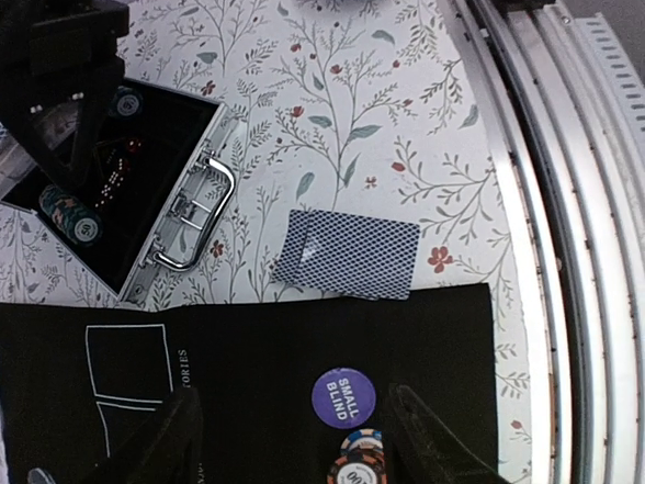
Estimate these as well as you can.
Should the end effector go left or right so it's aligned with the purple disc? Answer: right
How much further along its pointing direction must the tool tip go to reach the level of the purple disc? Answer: 0.102 m
